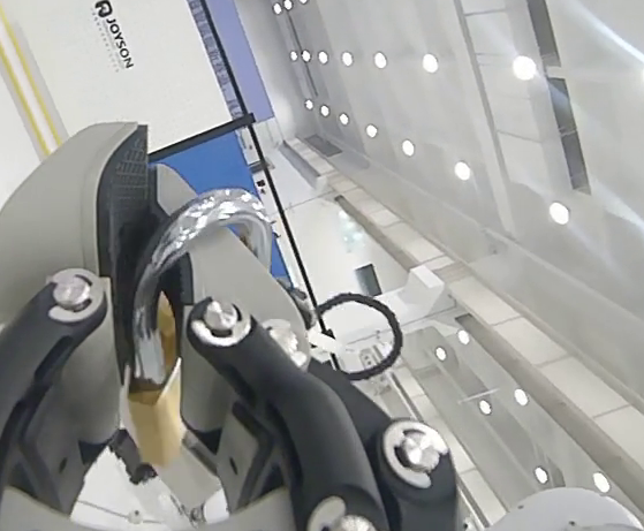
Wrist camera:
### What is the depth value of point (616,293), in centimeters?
537.0 centimeters

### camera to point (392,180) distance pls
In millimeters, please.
7655 millimeters

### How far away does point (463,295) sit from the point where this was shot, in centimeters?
681.9 centimeters

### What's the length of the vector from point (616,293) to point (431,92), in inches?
103.6 inches

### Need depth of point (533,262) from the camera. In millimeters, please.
6221 millimeters

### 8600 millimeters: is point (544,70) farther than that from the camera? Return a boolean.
false

